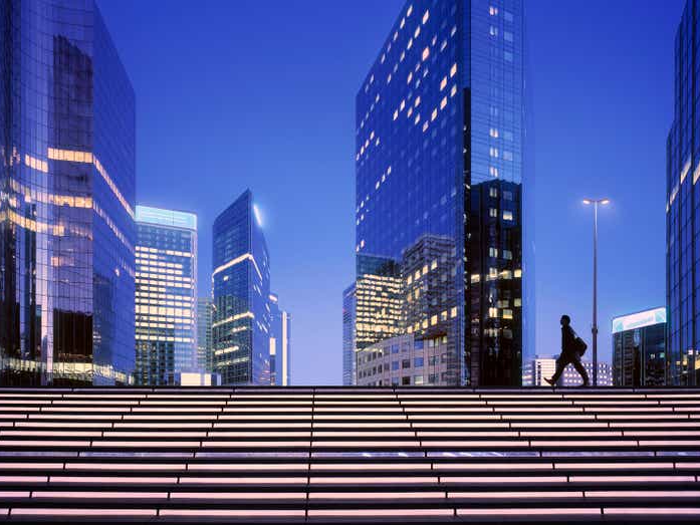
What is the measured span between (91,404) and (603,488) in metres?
11.0

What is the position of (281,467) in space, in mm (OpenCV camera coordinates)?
(-1205, 3616, 9640)

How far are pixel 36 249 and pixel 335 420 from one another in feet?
202

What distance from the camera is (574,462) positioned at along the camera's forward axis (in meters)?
10.00

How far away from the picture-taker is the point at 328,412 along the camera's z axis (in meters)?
12.4

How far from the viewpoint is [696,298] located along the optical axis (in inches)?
1364

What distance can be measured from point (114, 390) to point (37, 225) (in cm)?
5671

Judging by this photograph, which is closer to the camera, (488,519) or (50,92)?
(488,519)

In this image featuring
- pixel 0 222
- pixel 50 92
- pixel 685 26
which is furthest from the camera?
pixel 50 92

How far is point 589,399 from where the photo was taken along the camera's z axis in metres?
13.8

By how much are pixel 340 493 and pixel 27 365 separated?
5717 cm

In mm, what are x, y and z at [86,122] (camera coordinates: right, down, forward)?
(-34050, -18070, 70657)

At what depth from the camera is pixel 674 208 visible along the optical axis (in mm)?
44054

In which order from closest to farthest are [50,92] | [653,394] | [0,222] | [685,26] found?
[653,394]
[685,26]
[0,222]
[50,92]

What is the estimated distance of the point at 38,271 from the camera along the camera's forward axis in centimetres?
6241

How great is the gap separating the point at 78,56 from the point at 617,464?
78042 millimetres

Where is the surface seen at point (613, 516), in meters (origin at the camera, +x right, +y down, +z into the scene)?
(3.99, 3.85, 8.28)

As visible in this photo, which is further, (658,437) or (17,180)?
(17,180)

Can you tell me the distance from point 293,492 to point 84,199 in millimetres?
70406

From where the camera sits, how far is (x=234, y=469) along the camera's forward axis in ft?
31.5

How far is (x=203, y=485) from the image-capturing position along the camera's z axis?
8.99 meters

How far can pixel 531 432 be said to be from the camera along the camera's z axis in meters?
11.3

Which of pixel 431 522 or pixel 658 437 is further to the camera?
pixel 658 437
